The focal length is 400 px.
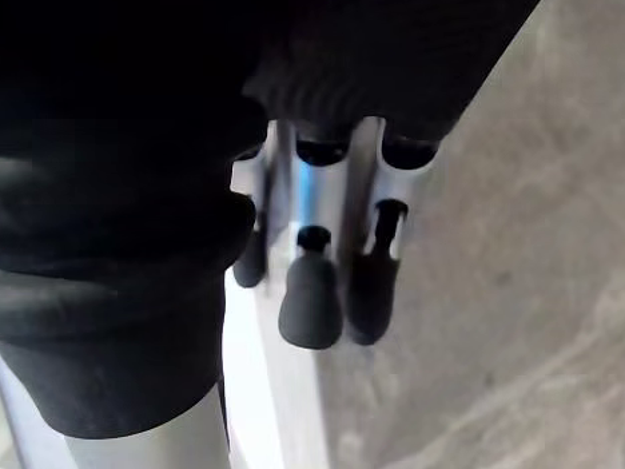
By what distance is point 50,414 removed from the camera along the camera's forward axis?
6.1 centimetres

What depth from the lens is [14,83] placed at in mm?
37

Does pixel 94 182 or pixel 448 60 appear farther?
pixel 448 60

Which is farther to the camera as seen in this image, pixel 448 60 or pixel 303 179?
pixel 303 179

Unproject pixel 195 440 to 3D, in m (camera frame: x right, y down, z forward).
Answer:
(-0.022, 0.039, 0.070)

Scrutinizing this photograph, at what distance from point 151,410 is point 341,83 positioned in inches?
2.45

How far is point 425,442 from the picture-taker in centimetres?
14.4

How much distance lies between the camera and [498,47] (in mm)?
68

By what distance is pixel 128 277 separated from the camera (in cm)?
5.2

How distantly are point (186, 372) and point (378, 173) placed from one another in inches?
2.78

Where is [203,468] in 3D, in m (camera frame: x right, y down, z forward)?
(-0.021, 0.046, 0.073)

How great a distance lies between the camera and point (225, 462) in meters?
0.08

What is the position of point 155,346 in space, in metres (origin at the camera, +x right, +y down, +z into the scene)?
(-0.025, 0.018, 0.059)

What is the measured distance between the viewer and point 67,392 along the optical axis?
5.7 centimetres

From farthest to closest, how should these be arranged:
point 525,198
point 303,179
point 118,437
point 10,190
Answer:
point 525,198 > point 303,179 > point 118,437 > point 10,190

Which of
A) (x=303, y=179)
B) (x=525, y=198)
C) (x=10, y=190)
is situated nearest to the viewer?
(x=10, y=190)

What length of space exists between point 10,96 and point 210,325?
0.04 m

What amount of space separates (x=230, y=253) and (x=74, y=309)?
24mm

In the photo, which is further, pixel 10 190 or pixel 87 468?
pixel 87 468

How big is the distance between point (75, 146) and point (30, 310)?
0.02 meters

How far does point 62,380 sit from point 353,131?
0.08 meters

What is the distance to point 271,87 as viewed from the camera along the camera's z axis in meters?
0.06

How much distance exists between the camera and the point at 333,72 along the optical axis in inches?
2.53
